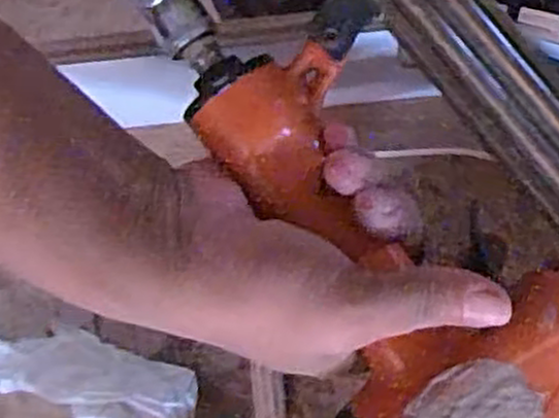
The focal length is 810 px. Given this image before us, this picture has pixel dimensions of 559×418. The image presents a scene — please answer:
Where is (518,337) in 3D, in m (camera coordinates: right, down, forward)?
(0.092, 0.050, 0.305)

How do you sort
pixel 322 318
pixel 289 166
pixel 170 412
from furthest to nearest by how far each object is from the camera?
pixel 170 412 → pixel 289 166 → pixel 322 318

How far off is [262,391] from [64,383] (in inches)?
3.60

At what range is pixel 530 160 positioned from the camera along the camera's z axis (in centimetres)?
32.3

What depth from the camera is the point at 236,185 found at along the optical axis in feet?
1.026

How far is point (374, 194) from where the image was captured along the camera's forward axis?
0.309 metres

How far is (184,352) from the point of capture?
16.74 inches

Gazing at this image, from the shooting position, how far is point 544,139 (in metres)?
0.322

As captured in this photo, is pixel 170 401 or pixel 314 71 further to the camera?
pixel 170 401

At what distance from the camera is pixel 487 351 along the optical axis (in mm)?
305

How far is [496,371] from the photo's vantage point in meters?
0.300

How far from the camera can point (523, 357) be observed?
300 mm

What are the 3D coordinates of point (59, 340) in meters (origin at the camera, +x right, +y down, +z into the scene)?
(-0.107, 0.064, 0.424)

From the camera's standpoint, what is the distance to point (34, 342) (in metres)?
0.422

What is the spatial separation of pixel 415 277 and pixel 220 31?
0.407 feet

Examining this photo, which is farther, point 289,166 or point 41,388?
point 41,388

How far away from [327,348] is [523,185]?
0.352 feet

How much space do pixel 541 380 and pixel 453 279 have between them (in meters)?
0.053

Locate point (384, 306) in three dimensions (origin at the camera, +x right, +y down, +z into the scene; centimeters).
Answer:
(3.8, 3.5, 29.1)

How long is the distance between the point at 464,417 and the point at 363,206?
8.7 cm

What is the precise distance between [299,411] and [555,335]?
15.5 centimetres

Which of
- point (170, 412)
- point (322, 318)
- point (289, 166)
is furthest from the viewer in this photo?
point (170, 412)

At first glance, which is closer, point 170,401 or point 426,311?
point 426,311
